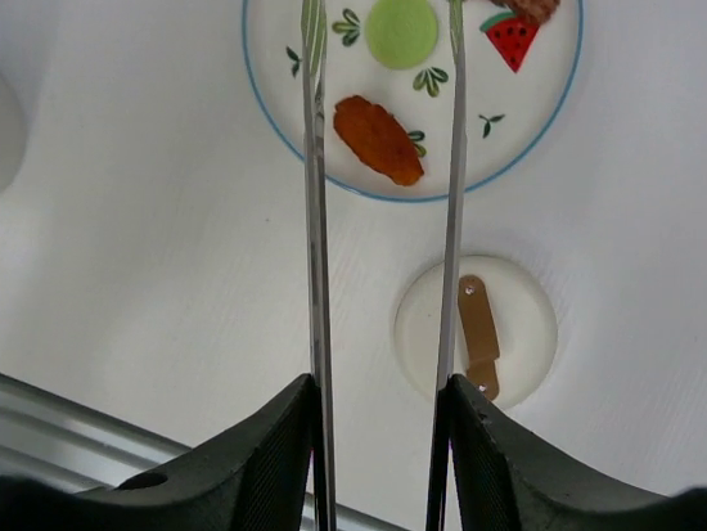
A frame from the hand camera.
Operator: How far is the food near (368, 127) from the end of the gripper fingers? [millimetres] Roughly is fine.
Robot: 207
Operator: How much further along its pointing direction must the tool tip go to reach the level of the plate near (522, 67)? [millimetres] Roughly is fine.
Robot: 239
Operator: Lateral offset, tool tip to the green slice near (401, 26)? [millimetres] Roughly is fine. Use signs: + is right.
Robot: 11
Operator: Along the tool's pointing axis, how far past the tip is the green slice near (401, 26)? [millimetres] Roughly is fine.
Robot: 257
